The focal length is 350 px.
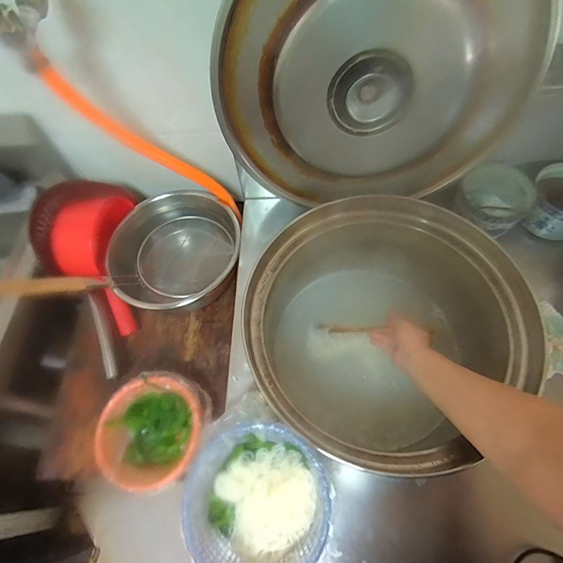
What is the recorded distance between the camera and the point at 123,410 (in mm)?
630

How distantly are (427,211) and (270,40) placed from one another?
0.379 metres

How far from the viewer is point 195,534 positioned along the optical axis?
0.432 m

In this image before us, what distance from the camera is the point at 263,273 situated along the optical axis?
62.8 centimetres

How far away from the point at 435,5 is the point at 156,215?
0.617 m

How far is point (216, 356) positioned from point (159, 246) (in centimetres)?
27.5

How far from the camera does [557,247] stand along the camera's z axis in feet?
2.063

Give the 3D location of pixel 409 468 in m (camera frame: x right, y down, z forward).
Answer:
(0.178, 0.259, 0.485)

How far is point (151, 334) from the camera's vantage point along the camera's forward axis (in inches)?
29.94

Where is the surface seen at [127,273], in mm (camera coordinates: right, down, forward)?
(-321, -17, 730)

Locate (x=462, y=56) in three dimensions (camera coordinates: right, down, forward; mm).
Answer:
(270, -336, 523)

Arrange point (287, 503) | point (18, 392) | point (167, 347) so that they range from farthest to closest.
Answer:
point (18, 392) → point (167, 347) → point (287, 503)

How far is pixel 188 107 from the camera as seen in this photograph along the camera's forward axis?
0.681 meters

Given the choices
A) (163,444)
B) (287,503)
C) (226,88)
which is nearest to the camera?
(287,503)

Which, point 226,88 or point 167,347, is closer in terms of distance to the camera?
point 226,88

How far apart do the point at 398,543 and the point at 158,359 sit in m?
0.526

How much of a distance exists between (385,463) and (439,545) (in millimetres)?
121

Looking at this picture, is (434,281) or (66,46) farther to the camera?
(434,281)

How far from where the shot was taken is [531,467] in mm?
335

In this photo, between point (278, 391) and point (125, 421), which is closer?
point (278, 391)

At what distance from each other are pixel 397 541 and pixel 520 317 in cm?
38.5

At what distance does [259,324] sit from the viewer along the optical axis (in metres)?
0.594

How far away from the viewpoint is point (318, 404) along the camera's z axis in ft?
2.419
